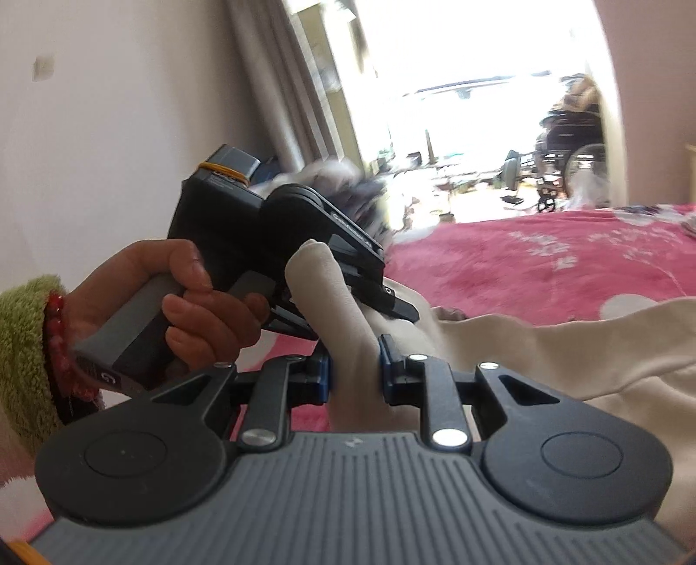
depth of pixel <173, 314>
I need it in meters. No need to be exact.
Estimated at 0.13 meters.
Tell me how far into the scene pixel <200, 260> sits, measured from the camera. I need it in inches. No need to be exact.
It's 6 inches away.
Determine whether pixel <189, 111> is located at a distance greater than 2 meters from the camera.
no
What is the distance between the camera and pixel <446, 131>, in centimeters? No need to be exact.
Its depth is about 308 centimeters.
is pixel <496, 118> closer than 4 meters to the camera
yes
